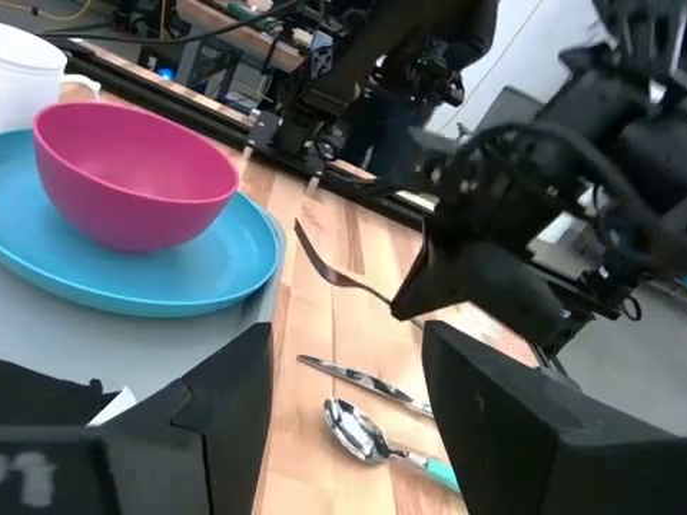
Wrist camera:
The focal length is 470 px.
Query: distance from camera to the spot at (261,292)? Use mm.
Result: 377 millimeters
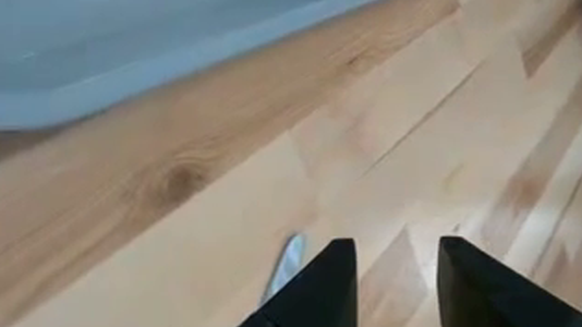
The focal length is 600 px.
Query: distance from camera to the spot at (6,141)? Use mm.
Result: 186 millimeters
